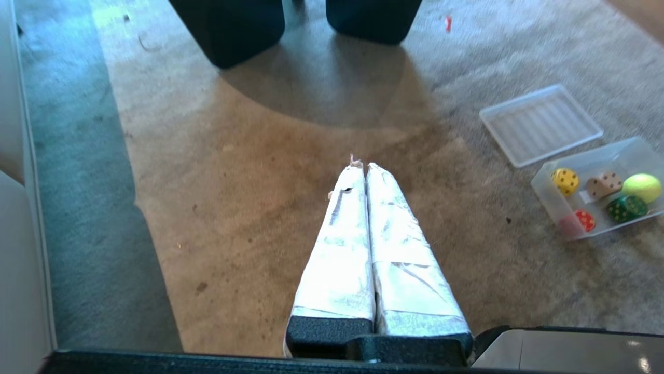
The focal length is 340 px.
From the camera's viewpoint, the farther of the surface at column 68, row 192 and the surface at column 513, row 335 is the surface at column 68, row 192.
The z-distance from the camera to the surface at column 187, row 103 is 931 mm.
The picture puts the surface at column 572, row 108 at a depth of 911 mm.
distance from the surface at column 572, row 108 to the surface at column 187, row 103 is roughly 1067 mm
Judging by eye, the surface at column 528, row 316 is 695 mm from the camera.
